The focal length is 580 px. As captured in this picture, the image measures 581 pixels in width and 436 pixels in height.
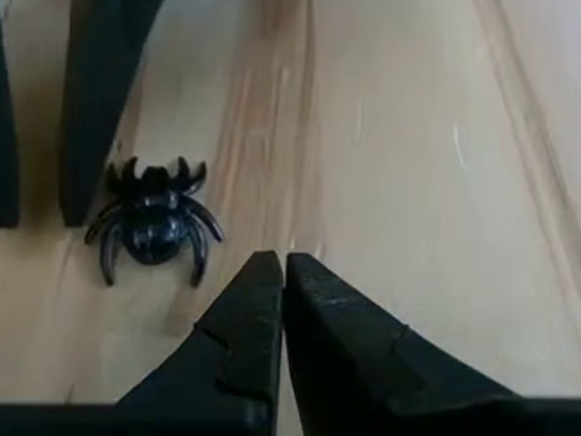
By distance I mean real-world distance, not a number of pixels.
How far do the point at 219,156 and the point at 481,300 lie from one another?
64 mm

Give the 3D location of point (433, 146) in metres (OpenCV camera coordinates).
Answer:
(0.034, -0.017, 0.143)

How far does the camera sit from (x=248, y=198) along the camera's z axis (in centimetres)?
12.9

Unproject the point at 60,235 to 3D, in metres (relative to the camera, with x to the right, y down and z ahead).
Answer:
(-0.048, 0.004, 0.118)

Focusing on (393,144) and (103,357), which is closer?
(103,357)

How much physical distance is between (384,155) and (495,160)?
0.088 feet

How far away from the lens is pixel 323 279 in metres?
0.095

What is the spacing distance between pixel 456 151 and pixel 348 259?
0.041m

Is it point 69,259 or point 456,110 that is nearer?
point 69,259

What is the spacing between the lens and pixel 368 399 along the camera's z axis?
6.6 cm

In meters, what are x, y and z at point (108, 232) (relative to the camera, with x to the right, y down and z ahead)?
(-0.038, 0.003, 0.119)

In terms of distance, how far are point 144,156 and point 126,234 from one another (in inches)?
0.83

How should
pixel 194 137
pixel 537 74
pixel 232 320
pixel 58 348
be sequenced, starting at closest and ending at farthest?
1. pixel 232 320
2. pixel 58 348
3. pixel 194 137
4. pixel 537 74

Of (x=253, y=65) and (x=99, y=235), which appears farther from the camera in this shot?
(x=253, y=65)

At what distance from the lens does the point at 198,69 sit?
0.481ft

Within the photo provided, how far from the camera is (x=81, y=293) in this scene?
113mm

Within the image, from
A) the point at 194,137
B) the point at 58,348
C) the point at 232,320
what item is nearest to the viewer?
the point at 232,320

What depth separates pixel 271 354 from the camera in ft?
0.227

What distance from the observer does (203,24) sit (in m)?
0.155

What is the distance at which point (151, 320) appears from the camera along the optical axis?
0.368ft

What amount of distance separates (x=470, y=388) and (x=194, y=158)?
0.085m

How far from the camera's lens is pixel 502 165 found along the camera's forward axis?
0.467ft
